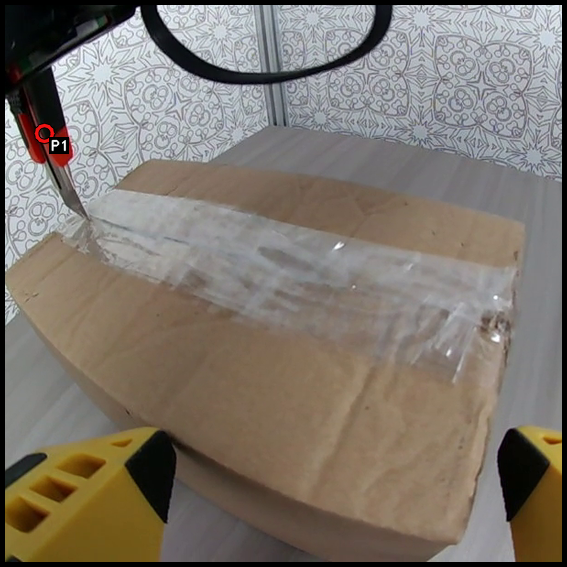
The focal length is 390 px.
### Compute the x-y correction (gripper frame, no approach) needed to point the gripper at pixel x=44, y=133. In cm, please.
13.1 cm left, then 8.1 cm up

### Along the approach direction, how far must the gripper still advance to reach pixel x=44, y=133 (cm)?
8.6 cm

